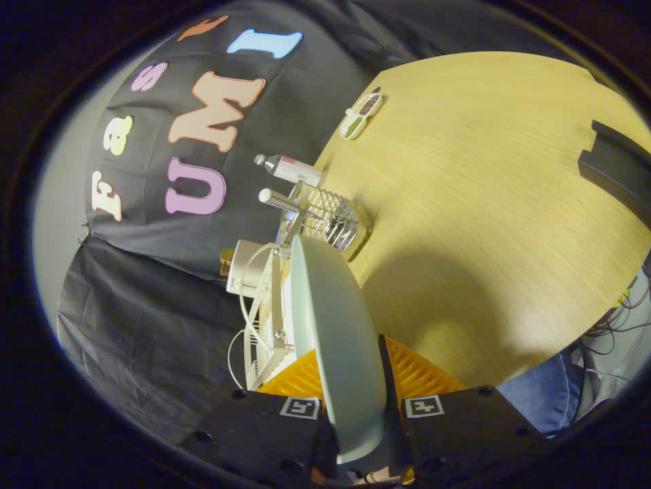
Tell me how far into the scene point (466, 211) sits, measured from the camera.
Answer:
Around 15.9 centimeters
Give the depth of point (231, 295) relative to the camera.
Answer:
Around 110.7 centimeters
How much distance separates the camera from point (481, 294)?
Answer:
Around 12.6 centimeters
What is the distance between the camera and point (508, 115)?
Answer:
Around 12.2 centimeters
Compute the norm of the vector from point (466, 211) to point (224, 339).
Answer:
Around 114.1 centimeters
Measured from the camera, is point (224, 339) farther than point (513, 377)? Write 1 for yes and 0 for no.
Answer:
1
